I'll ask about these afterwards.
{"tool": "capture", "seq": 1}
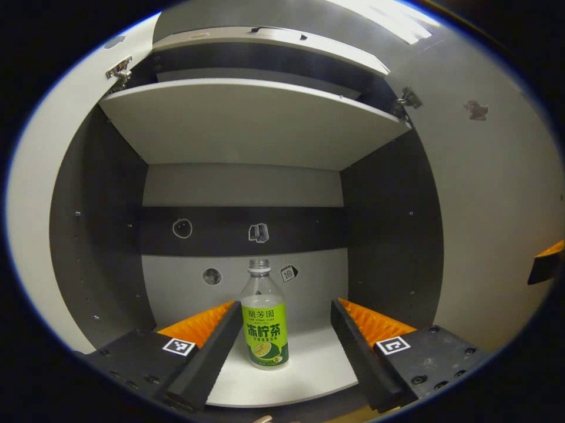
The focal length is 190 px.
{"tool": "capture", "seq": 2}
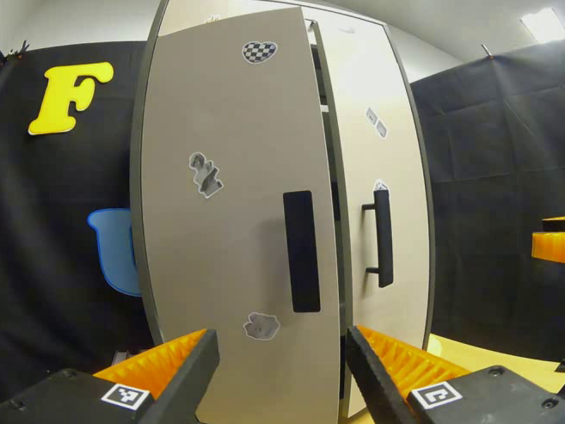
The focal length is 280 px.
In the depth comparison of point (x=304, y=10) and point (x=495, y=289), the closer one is point (x=304, y=10).
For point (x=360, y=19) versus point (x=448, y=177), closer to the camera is point (x=360, y=19).
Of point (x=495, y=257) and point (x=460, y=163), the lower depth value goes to point (x=495, y=257).
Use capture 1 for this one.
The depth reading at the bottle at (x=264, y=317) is 0.20 m.
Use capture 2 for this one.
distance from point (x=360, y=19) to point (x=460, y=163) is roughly 0.89 m
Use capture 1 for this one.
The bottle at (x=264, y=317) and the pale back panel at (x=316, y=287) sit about 0.23 m from each other.
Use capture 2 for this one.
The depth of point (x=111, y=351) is 0.69 m.
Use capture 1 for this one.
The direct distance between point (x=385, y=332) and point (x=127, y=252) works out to 0.39 m.
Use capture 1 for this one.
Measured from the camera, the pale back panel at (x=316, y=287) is 0.41 m away.
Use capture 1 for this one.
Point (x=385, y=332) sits 0.08 m from the camera.
